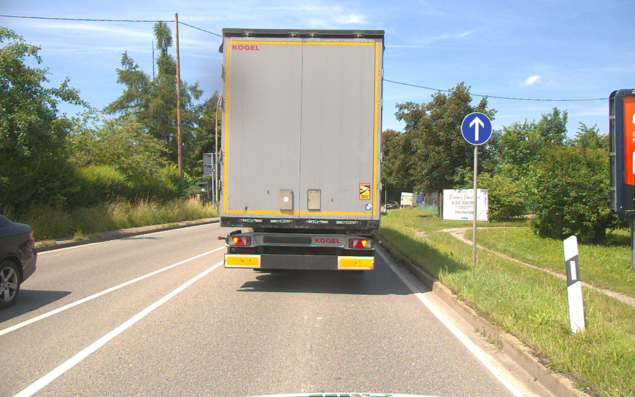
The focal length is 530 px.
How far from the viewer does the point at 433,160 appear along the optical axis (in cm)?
3523

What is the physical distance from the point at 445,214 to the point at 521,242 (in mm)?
13666

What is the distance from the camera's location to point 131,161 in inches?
983

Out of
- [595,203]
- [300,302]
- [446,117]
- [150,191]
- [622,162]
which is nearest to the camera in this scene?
[300,302]

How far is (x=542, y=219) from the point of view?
20.5 metres

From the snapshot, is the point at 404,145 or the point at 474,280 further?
the point at 404,145

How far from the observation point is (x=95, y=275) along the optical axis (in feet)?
32.9

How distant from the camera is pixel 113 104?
40.0m

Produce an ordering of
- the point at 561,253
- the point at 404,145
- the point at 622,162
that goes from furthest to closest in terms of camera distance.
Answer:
the point at 404,145 > the point at 561,253 > the point at 622,162

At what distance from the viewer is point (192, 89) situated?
42115 millimetres

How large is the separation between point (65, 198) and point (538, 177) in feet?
55.4

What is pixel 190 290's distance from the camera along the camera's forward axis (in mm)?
8526

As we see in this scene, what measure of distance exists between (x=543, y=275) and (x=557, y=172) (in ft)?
25.5

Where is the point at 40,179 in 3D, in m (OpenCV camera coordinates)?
(-9.39, -0.49, 17.79)

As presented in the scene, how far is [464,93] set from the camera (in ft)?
116

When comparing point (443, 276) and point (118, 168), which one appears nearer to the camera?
point (443, 276)

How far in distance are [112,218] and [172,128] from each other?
18557 mm

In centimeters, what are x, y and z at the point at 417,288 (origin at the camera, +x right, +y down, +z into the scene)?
(162, 152, 908)

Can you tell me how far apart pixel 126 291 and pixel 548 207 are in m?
15.4

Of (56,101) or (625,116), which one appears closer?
(625,116)

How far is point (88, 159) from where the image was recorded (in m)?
24.7

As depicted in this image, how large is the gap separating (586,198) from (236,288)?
13741mm

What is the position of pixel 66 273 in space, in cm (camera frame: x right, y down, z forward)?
(-490, 142, 1021)
